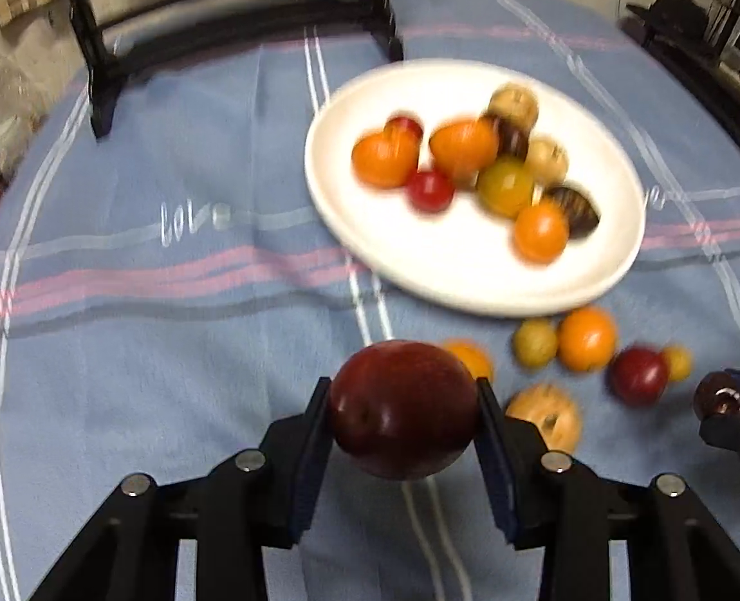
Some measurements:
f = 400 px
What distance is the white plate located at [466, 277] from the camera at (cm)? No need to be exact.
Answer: Around 24 centimeters.
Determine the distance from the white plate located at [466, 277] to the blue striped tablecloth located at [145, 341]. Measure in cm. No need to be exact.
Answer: Estimated: 21 centimeters.
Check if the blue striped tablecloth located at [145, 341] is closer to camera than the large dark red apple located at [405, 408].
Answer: no
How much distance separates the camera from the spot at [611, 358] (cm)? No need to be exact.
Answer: Roughly 22 centimeters.
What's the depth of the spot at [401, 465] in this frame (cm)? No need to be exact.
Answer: Estimated at 9 centimeters.
